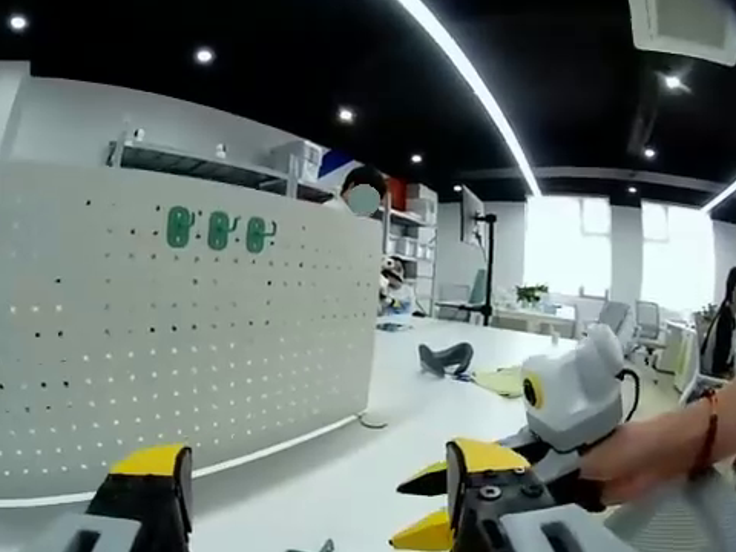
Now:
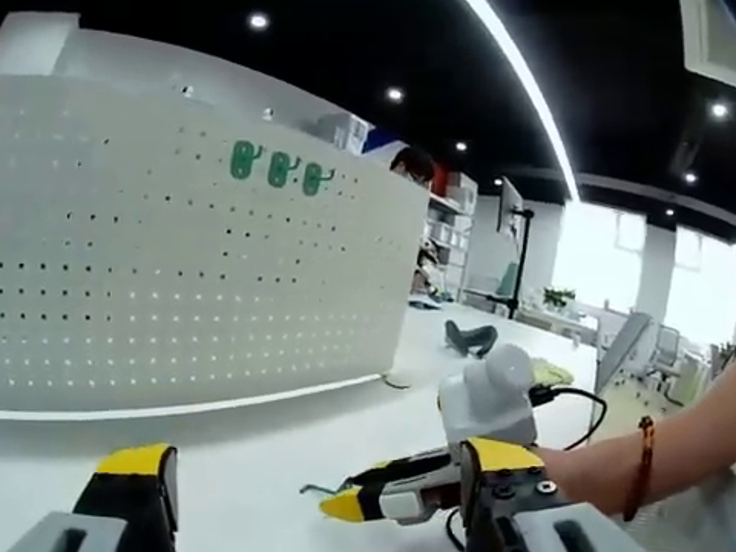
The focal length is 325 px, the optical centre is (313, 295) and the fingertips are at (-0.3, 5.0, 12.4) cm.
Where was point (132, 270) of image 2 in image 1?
[85, 357]
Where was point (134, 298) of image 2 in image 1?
[90, 384]
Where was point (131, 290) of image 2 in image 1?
[86, 377]
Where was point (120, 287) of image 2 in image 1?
[76, 374]
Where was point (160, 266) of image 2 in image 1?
[111, 349]
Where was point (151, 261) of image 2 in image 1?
[101, 345]
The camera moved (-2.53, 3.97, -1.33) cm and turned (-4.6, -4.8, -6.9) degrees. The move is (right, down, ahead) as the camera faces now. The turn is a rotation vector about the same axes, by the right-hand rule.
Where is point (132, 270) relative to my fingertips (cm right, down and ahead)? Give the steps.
Match in image 1: (85, 357)
Lens distortion: too large to triangulate
Estimated depth ≈ 30.0 cm
Right of the camera ≈ -18.8 cm
Down from the camera ≈ -2.6 cm
Offset = (right, down, depth) - fingertips = (-18.8, -2.6, 30.0) - (-0.3, 5.0, 12.4) = (-18.5, -7.6, 17.6) cm
Between the fingers? no
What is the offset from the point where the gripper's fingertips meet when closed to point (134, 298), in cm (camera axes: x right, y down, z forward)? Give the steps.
Match in image 1: (90, 384)
Lens distortion: too large to triangulate
Estimated depth ≈ 30.8 cm
Right of the camera ≈ -19.0 cm
Down from the camera ≈ 0.3 cm
Offset = (right, down, depth) - fingertips = (-19.0, 0.3, 30.8) - (-0.3, 5.0, 12.4) = (-18.7, -4.7, 18.4) cm
Between the fingers? no
